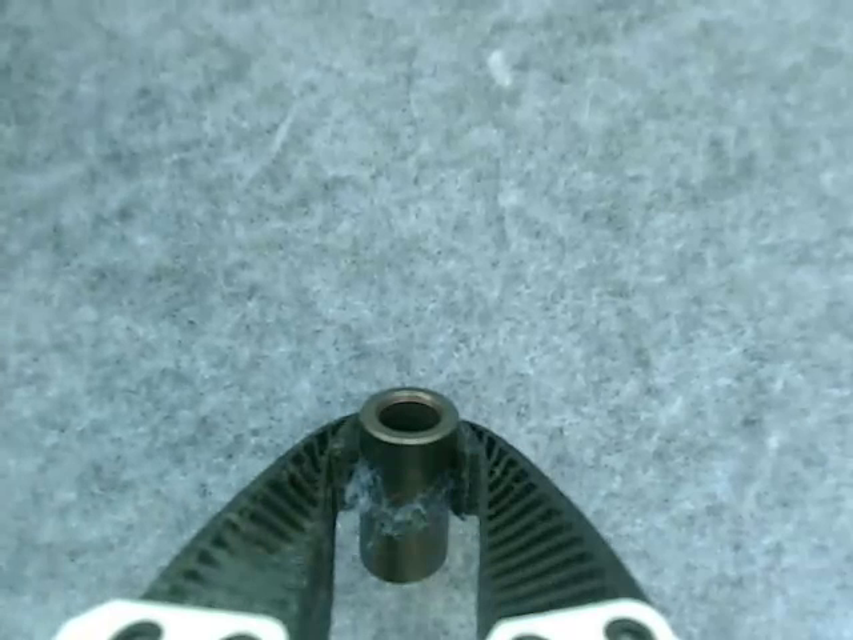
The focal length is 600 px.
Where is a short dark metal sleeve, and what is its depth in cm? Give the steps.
Pixel: (395, 534)
Opposite edges: (401, 582), (410, 389)
Apparent span = sqrt((410 - 401)**2 + (582 - 389)**2) = 193 px
True span ~ 3.8 cm
Depth = focal length * true span / apparent span = 600 * 3.8 / 193 = 11.8 cm
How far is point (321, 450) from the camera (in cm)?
11.4
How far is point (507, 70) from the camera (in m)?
0.142
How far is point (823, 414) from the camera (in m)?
0.133
